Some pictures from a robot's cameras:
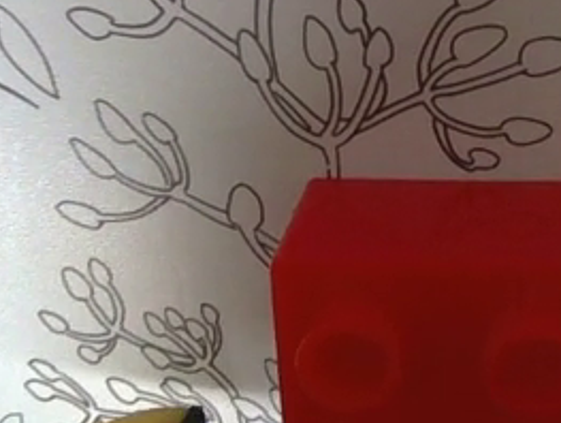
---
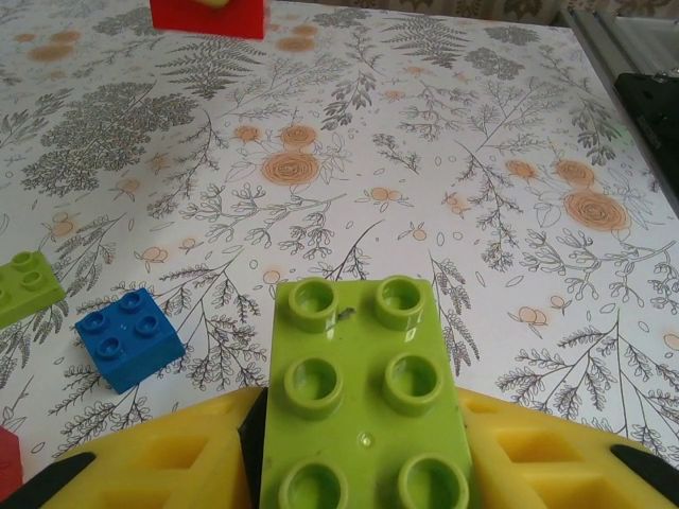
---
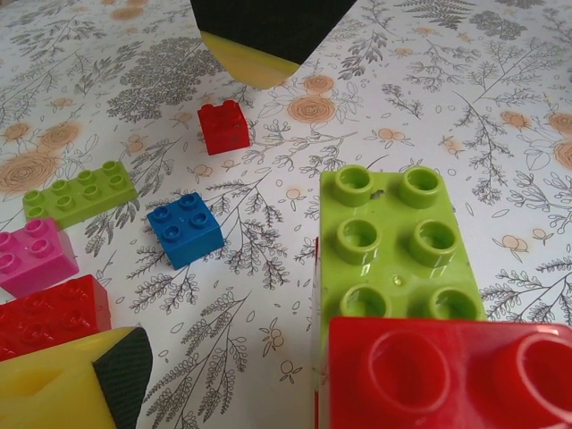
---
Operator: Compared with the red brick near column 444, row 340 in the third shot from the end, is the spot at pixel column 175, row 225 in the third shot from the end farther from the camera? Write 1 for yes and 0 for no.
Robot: 1
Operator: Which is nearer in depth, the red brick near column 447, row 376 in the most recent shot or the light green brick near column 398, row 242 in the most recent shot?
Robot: red brick
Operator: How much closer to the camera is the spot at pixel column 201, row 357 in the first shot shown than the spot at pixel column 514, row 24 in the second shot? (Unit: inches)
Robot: 15.2
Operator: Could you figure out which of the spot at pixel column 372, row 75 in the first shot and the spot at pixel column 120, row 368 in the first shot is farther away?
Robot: spot at pixel column 120, row 368 in the first shot
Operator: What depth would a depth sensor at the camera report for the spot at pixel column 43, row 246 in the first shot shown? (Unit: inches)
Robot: 4.1
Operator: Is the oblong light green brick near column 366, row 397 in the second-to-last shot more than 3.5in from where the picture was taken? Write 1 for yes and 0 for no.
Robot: 0
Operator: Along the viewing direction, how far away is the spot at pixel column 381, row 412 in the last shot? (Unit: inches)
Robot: 1.7
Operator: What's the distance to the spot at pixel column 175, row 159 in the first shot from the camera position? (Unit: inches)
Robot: 3.8
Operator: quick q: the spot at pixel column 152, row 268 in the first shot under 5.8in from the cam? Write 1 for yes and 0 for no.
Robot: 1
